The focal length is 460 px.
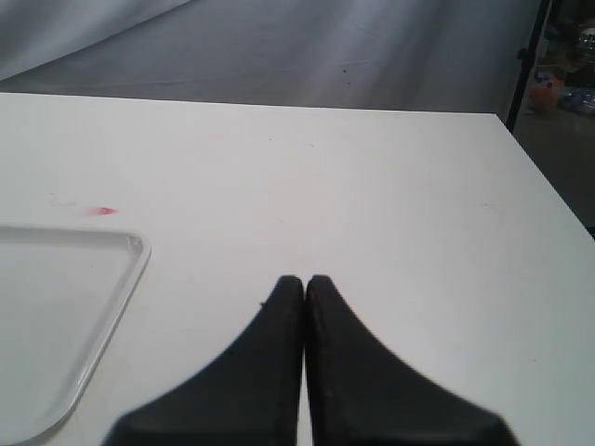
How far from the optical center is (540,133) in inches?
87.11

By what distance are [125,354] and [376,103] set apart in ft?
3.316

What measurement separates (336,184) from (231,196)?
0.116m

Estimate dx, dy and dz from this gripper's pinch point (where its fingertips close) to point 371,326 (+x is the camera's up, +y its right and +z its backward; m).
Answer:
(-0.057, 0.053, -0.222)

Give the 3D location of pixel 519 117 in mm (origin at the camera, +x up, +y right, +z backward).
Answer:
(233, 595, -1240)

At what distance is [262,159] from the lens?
0.549m

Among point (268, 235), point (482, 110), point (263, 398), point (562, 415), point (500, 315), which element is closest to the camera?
point (263, 398)

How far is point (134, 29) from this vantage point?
109.2cm

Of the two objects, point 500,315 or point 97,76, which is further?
point 97,76

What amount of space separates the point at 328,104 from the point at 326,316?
3.757ft

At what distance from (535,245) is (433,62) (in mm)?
836

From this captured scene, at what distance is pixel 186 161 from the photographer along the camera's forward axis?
538mm

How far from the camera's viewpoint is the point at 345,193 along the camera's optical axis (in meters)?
0.493

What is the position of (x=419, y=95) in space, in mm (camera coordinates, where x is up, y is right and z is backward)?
(283, 317, -1195)

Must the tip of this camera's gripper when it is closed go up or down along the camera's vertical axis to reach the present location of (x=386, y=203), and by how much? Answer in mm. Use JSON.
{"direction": "up", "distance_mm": 34}

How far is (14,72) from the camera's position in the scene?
113.6 centimetres

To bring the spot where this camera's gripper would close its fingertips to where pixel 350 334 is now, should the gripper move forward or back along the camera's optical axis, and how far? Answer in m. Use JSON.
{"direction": "back", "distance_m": 0.035}

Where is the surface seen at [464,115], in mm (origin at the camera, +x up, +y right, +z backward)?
(131, 247, -682)

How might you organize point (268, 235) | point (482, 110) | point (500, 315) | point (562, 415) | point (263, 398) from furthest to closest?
1. point (482, 110)
2. point (268, 235)
3. point (500, 315)
4. point (562, 415)
5. point (263, 398)

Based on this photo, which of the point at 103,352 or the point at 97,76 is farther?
the point at 97,76

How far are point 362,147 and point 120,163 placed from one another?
293 mm

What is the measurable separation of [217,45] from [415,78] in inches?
19.77

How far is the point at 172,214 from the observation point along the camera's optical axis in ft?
1.476

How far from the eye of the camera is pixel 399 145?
23.32 inches

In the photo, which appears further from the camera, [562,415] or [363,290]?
[363,290]

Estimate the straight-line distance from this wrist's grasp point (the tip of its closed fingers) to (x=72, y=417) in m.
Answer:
0.227

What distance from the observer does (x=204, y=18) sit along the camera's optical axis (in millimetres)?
1084
